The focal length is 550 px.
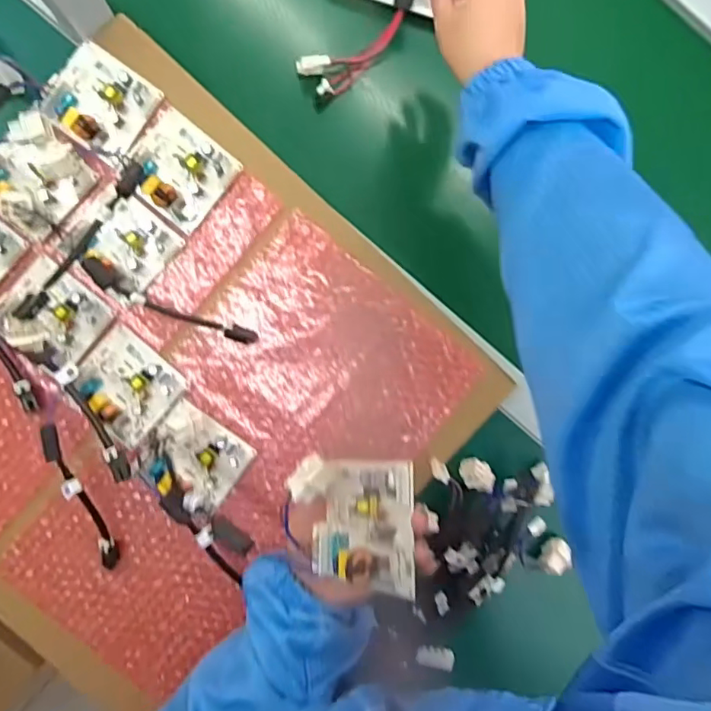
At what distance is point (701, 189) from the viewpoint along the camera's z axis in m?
0.686

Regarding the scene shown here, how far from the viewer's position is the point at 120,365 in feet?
1.700

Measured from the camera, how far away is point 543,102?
0.352 meters

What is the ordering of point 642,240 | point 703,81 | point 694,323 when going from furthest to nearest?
1. point 703,81
2. point 642,240
3. point 694,323

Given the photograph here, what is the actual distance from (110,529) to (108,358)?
161 millimetres

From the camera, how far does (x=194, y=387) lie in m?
0.525

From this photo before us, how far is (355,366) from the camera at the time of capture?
53.6cm

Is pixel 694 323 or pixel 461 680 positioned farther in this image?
pixel 461 680

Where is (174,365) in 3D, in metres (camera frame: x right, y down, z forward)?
(-0.173, 0.010, 0.522)

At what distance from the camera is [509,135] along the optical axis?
1.175ft

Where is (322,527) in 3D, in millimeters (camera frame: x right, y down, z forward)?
(-25, 127, 405)

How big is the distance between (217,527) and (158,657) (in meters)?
0.246

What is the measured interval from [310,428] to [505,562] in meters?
0.226

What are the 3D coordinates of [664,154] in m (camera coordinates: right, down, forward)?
(0.383, -0.250, 0.678)

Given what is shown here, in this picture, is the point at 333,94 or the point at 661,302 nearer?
the point at 661,302

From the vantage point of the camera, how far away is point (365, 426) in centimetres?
53.6

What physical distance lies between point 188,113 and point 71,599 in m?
0.474

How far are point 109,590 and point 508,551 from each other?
0.382 m

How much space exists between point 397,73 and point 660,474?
0.504 metres

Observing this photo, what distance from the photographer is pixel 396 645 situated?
541mm

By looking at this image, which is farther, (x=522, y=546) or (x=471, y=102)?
(x=522, y=546)

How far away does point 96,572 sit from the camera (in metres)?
0.517

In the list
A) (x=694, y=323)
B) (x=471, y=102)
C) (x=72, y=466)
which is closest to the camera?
(x=694, y=323)
